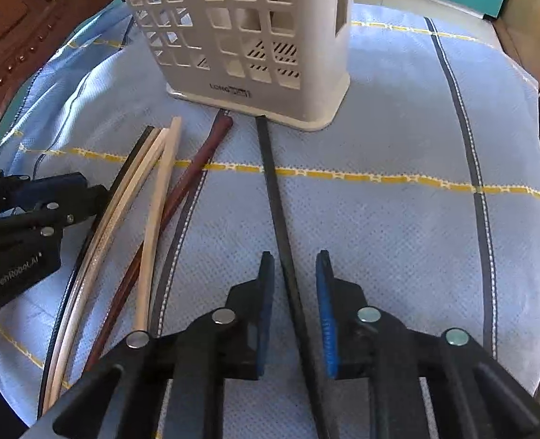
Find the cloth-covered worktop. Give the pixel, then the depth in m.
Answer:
(396, 127), 0.161 m

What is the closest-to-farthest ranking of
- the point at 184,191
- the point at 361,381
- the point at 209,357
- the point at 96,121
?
the point at 209,357
the point at 361,381
the point at 184,191
the point at 96,121

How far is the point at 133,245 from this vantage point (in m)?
0.156

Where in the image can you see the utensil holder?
(236, 0)

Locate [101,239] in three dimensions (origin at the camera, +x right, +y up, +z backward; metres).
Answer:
(-0.104, -0.015, -0.156)

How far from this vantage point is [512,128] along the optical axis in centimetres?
14.4

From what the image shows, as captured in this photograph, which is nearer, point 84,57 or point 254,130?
point 254,130

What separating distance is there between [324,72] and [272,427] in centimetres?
17.7

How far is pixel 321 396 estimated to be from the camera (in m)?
0.111

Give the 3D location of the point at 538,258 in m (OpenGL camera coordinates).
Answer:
(0.150, -0.028, -0.110)

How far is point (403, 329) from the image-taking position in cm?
7.0

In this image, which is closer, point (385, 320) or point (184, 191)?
point (385, 320)

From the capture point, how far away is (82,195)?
14.9cm

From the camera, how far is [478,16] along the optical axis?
2.877 feet

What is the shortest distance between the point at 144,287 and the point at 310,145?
4.83 inches

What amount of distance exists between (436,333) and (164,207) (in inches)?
6.19

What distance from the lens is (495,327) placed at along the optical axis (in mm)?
103

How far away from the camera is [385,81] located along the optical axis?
177 millimetres

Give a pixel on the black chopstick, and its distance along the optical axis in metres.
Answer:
(276,202), 0.152 metres

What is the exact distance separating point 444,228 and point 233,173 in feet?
0.398
